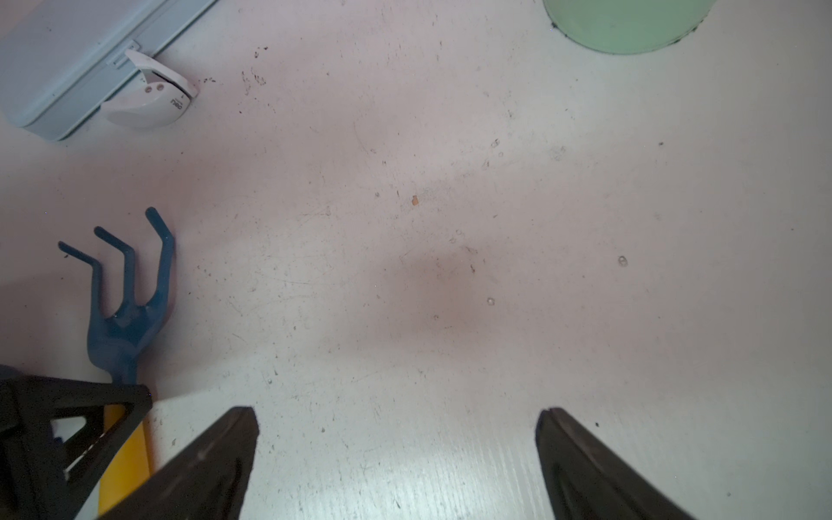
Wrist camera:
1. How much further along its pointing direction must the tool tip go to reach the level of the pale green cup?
Around 15.8 centimeters
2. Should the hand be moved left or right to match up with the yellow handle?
Left
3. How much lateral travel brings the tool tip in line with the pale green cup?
12.9 centimeters right
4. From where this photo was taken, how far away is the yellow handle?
Around 17.8 centimeters
